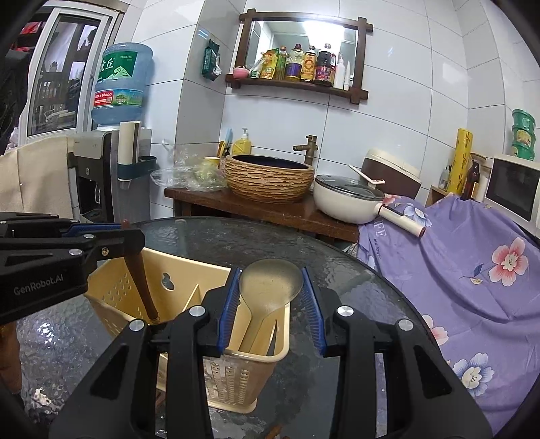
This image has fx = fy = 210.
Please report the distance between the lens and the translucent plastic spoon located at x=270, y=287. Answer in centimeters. I'd estimate 11.3 centimeters.
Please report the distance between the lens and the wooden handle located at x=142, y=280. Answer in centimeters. I'd estimate 13.9 centimeters.
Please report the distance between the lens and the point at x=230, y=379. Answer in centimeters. I'd estimate 10.6 centimeters.
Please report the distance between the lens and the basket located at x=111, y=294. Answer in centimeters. I'd estimate 12.6 centimeters.
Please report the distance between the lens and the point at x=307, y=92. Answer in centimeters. I'd estimate 94.7 centimeters.
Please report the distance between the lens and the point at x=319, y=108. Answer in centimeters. I'd estimate 96.5 centimeters.
